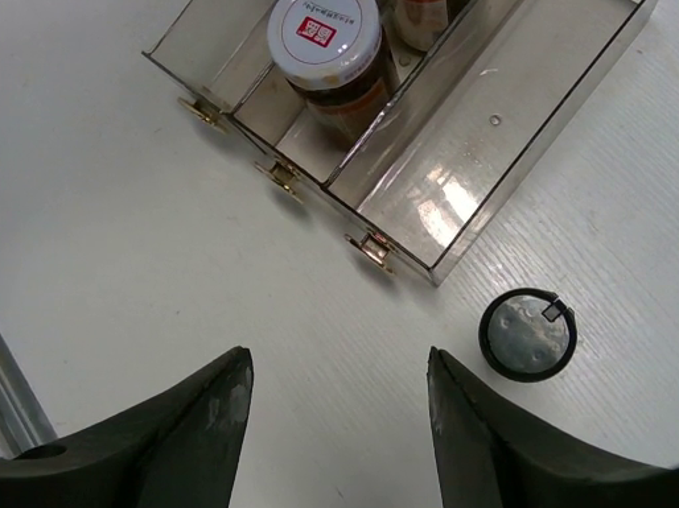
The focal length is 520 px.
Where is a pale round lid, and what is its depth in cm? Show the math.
Position in the image: (324, 32)
Endpoints: (268, 34), (381, 34)
Size in the image = 381 - 268 = 113 px
True size ~ 6.1 cm
Distance from the camera = focal length * true size / size in the image = 520 * 6.1 / 113 = 28.1 cm
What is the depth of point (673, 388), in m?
0.30
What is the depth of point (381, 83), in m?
0.29
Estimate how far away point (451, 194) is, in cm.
34.2
